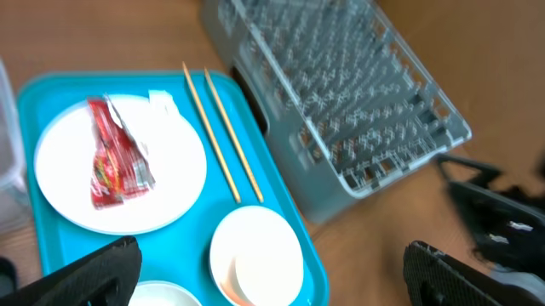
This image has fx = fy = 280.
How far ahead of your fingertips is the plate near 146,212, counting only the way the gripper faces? Still 7.7 in.
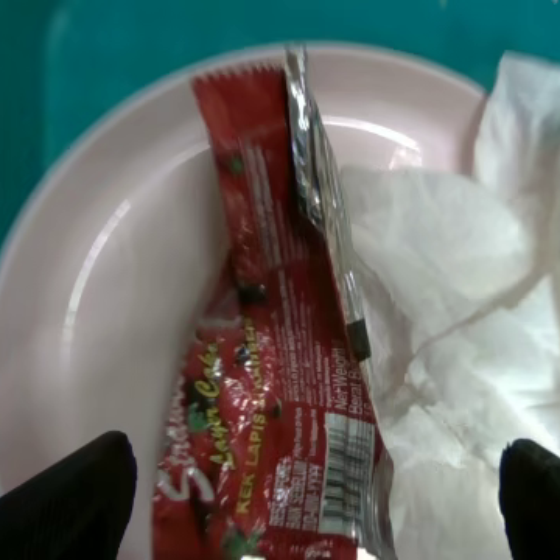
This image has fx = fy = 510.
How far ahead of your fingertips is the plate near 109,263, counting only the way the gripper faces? Still 2.4 in.
